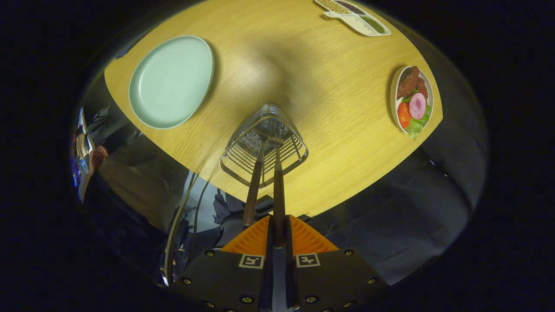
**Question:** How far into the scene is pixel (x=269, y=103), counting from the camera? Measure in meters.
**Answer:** It's roughly 0.224 m from the lens.

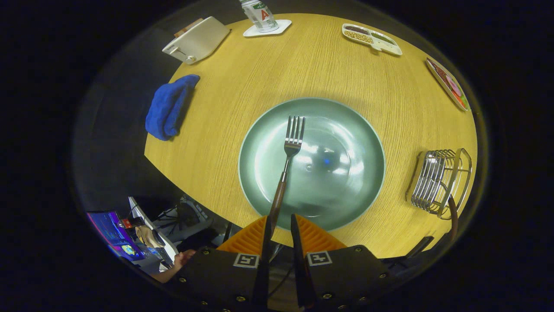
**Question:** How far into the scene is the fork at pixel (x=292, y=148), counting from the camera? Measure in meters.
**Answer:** It's roughly 0.205 m from the lens.

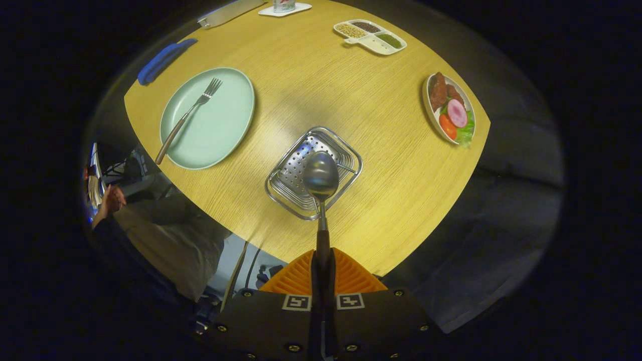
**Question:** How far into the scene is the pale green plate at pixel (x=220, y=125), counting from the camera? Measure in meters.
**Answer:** It's roughly 0.230 m from the lens.

